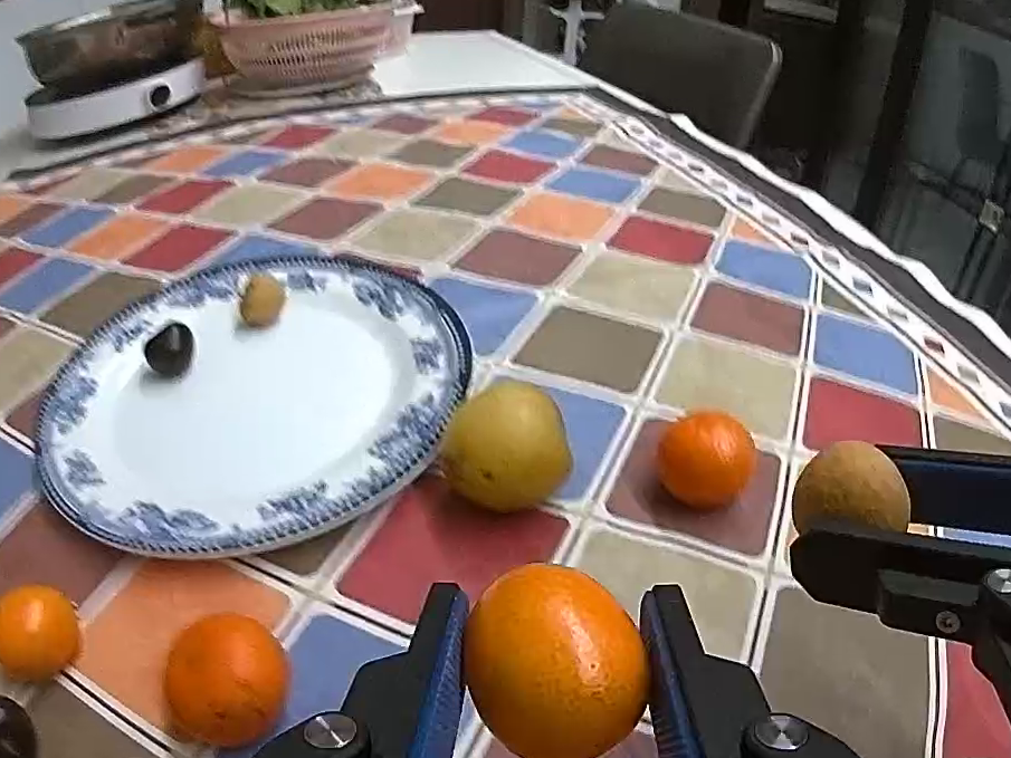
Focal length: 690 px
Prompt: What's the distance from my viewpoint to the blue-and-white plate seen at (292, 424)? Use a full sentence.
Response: The depth of the blue-and-white plate seen at (292, 424) is 291mm.

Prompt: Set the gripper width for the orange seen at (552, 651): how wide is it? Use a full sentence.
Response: Side to side, the width of the orange seen at (552, 651) is about 28mm.

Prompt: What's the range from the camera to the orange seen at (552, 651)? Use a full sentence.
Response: The depth of the orange seen at (552, 651) is 98mm.

